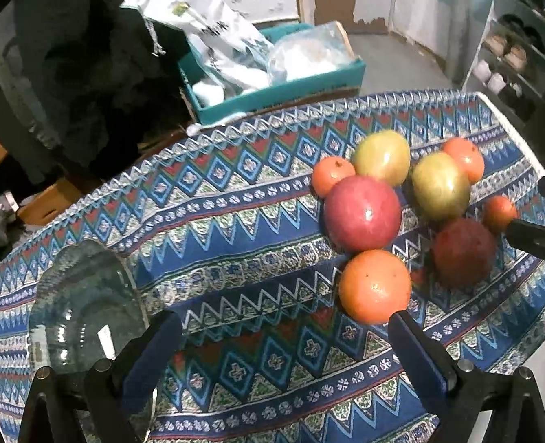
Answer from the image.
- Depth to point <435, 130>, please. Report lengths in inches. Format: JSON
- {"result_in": 12.0}
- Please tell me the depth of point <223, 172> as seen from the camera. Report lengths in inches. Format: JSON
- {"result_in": 11.0}
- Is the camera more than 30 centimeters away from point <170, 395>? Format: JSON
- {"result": false}
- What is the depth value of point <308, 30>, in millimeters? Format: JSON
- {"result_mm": 370}
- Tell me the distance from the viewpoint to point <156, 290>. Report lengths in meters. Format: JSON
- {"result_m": 0.220}
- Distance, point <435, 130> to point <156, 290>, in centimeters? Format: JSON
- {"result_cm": 42.5}
